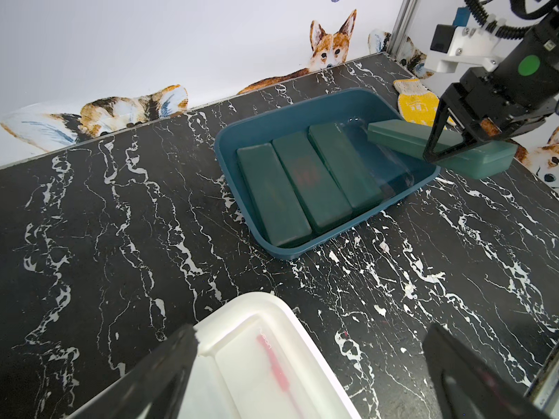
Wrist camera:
Question: Estimate the distance from the fingertips to the white storage box seen at column 246, row 308.
Answer: Approx. 207 mm

